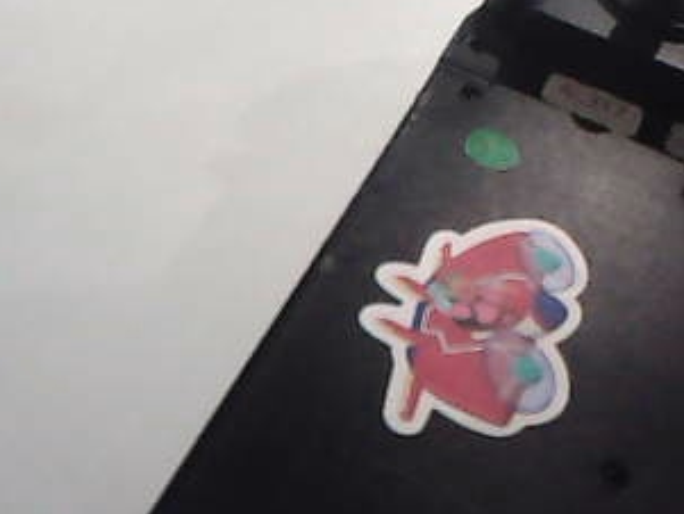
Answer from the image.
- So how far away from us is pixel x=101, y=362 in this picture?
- 17.3 centimeters
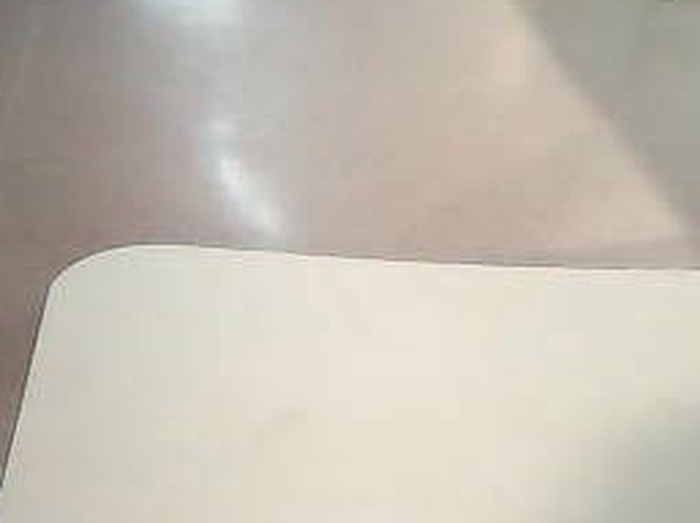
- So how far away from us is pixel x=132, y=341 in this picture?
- 52.5 centimeters
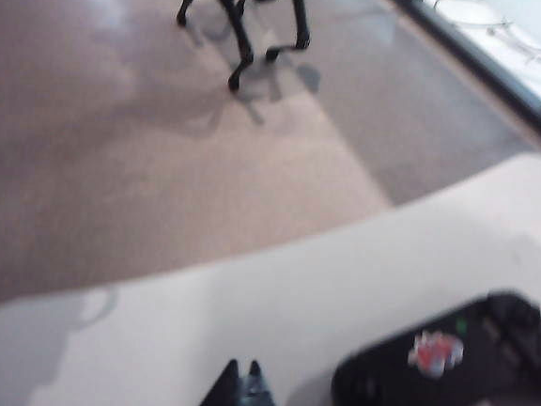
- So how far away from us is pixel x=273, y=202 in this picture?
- 137.0 centimeters
